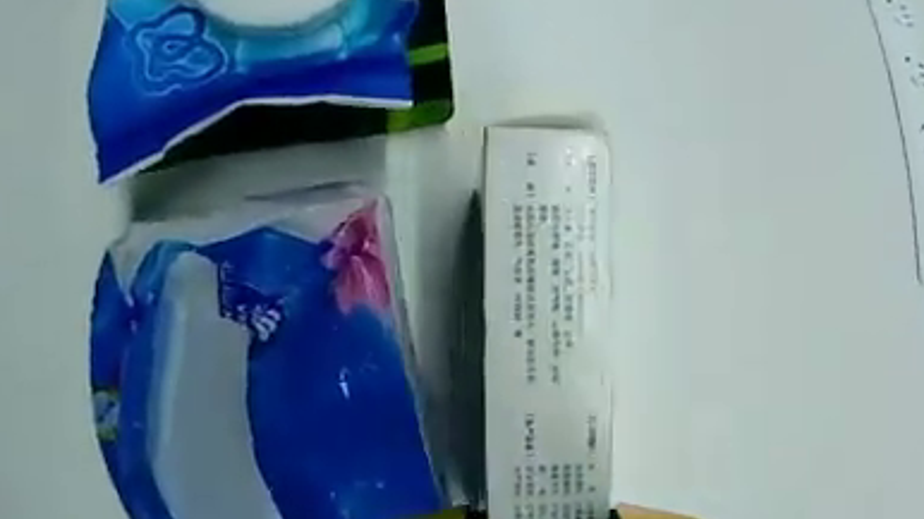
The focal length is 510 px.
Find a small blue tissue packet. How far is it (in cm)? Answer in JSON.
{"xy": [254, 388], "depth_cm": 9.6}
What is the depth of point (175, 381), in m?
0.090
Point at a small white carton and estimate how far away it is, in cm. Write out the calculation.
Location: (546, 173)
Endpoints: (484, 377), (608, 375)
Size in pixels = √((608 - 484)² + (377 - 375)²) = 124 px
Real size ≈ 2.5 cm
Depth = focal length × real size / size in pixels = 510 × 2.5 / 124 = 10.3 cm
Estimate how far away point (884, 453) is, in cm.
20.3
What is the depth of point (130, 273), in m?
0.105
